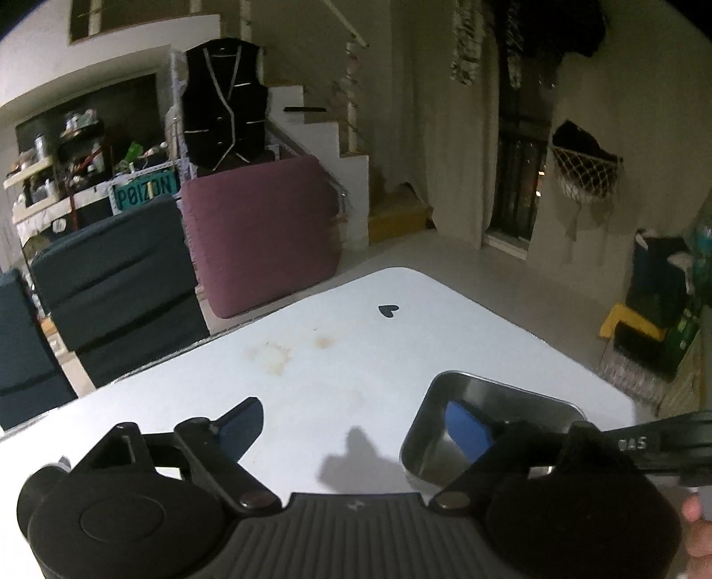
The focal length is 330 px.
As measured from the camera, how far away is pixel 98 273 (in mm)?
553

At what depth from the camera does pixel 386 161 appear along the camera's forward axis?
7.893 ft

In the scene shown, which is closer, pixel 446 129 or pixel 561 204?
pixel 561 204

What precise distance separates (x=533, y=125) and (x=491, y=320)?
6.776ft

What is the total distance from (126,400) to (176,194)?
4.914 ft

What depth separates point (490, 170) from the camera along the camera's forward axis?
2.000 meters

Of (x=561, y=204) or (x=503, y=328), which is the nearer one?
(x=503, y=328)

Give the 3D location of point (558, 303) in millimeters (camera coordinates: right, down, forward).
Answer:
(1199, -120, 1708)

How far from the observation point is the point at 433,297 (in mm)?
425

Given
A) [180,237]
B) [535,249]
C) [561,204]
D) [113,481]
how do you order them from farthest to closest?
1. [535,249]
2. [561,204]
3. [180,237]
4. [113,481]

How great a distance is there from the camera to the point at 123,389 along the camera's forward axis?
0.294 metres

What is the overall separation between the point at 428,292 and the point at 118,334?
692 mm

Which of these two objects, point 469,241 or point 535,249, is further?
point 469,241

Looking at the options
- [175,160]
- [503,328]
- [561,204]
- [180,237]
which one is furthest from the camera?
[561,204]

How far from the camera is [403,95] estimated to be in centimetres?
214.3

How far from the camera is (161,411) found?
275mm

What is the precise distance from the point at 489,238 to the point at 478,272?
47.2 centimetres

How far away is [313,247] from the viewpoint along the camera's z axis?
6.003 feet

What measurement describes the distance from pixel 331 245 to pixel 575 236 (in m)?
1.430

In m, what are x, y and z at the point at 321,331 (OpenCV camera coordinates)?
(-0.040, 0.008, 0.373)

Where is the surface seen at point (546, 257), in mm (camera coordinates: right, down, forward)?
(1261, -444, 1915)

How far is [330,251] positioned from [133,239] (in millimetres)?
1431

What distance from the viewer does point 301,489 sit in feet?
0.727
